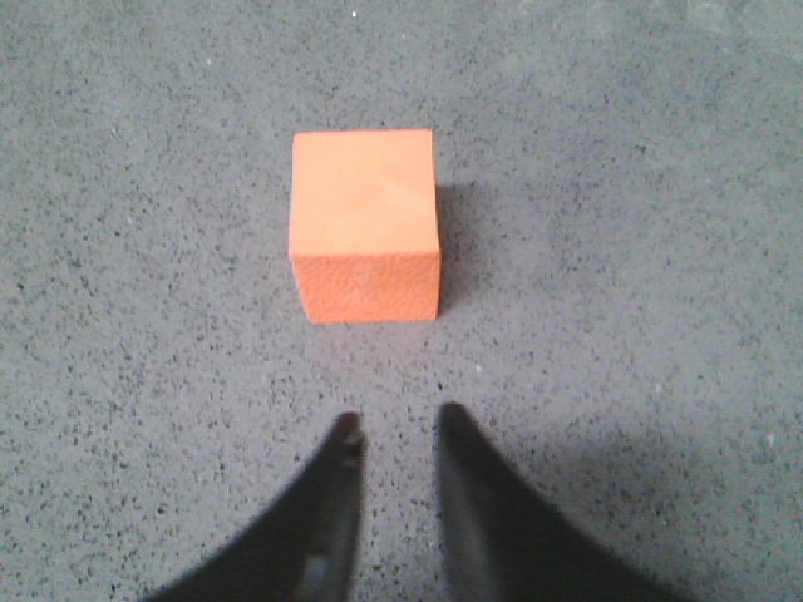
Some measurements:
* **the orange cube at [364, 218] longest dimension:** 8.3 centimeters
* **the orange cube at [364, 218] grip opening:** 5.7 centimeters
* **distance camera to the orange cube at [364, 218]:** 24.2 centimeters
